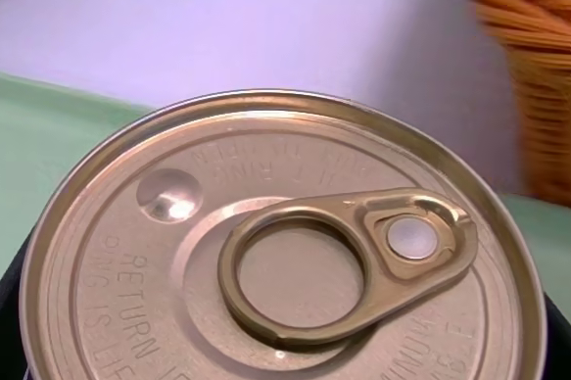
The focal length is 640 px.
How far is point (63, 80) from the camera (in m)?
0.29
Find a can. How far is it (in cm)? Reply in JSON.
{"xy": [283, 313], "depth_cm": 7.8}
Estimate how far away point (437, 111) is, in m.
0.26
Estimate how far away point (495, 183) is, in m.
0.23
